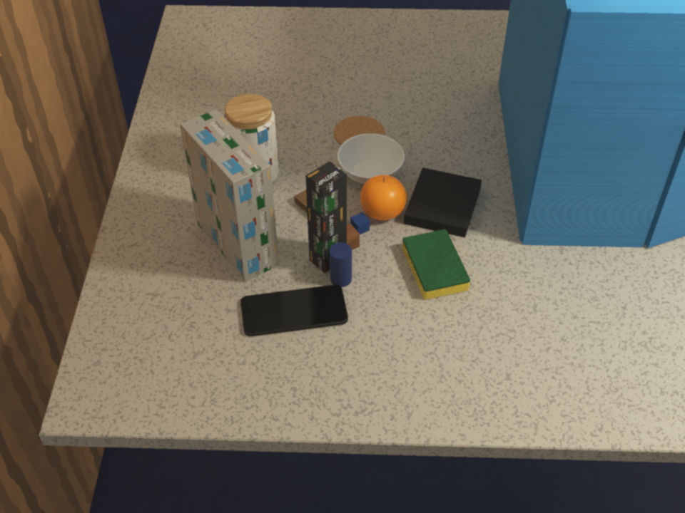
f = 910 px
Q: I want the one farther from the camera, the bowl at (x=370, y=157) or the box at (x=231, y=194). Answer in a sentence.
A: Of the bowl at (x=370, y=157) and the box at (x=231, y=194), the one with the larger depth is the bowl.
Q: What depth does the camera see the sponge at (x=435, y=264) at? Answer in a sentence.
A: The camera is separated from the sponge at (x=435, y=264) by 1.41 metres.
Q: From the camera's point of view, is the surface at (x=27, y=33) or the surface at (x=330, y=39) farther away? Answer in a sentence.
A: Of the surface at (x=330, y=39) and the surface at (x=27, y=33), the camera is farther from the surface at (x=330, y=39).
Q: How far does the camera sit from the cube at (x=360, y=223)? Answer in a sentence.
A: The camera sees the cube at (x=360, y=223) at a depth of 1.47 metres.
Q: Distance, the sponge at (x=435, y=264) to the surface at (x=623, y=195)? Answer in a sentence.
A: The actual distance between the sponge at (x=435, y=264) and the surface at (x=623, y=195) is close to 0.30 metres.
